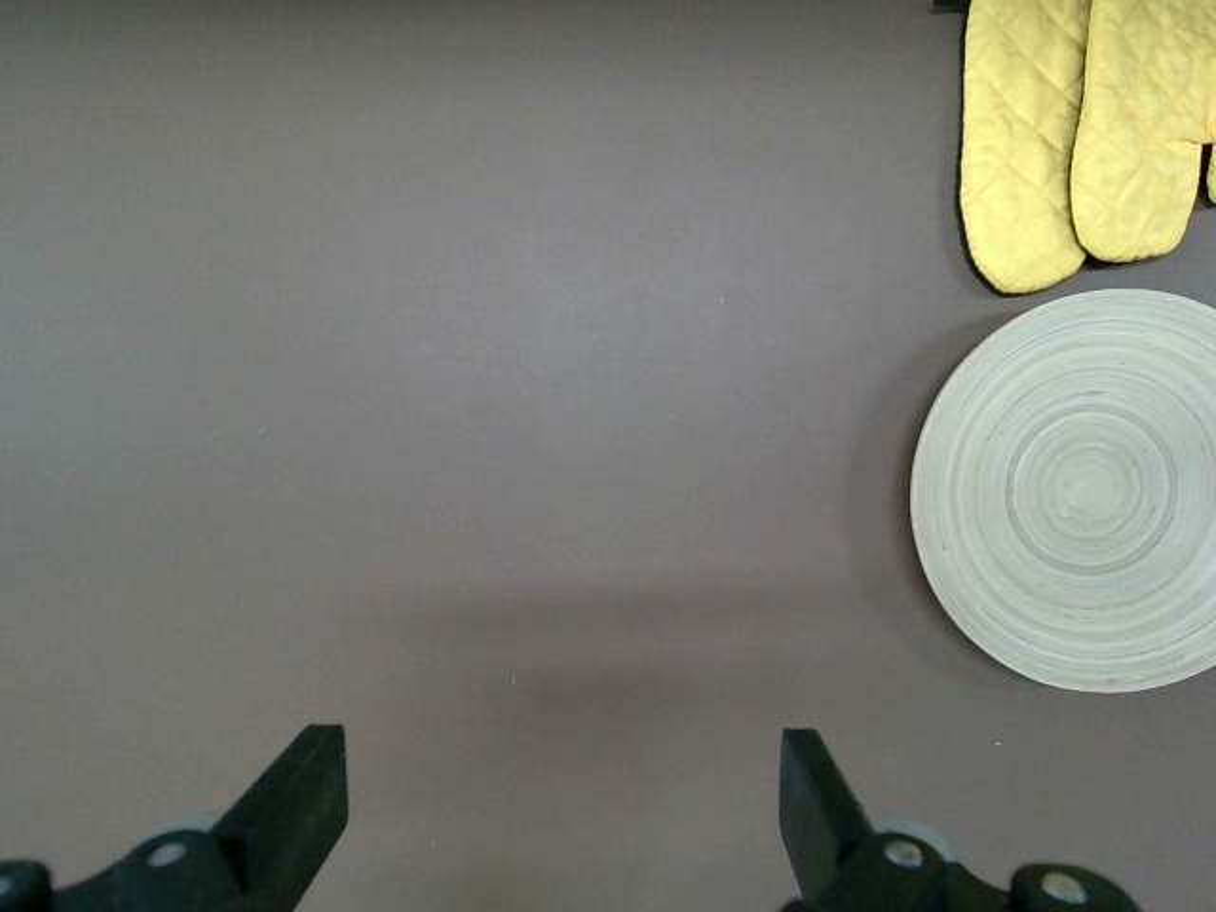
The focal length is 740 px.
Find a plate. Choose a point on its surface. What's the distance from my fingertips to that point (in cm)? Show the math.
Where the fingertips would meet: at (567, 743), depth ≈ 16.4 cm
Plate: at (1066, 460), depth ≈ 55.3 cm
Forward = object depth - fingertip depth = 55.3 - 16.4 = 38.9 cm
Right of the fingertips ≈ 35.3 cm
Down from the fingertips ≈ -6.5 cm
Distance = sqrt(forward^2 + right^2 + down^2) = sqrt(38.9^2 + 35.3^2 + (-6.5)^2) = 52.9 cm
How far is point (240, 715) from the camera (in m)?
0.590
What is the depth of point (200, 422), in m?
0.578
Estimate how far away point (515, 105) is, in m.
0.558
